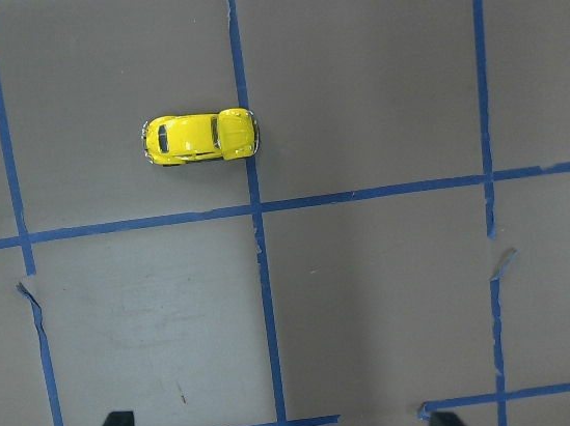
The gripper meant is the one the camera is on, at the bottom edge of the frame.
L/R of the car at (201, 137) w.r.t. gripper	Left.
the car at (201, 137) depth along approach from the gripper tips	12.1 in.
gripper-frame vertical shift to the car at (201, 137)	Up: 5.1 in.
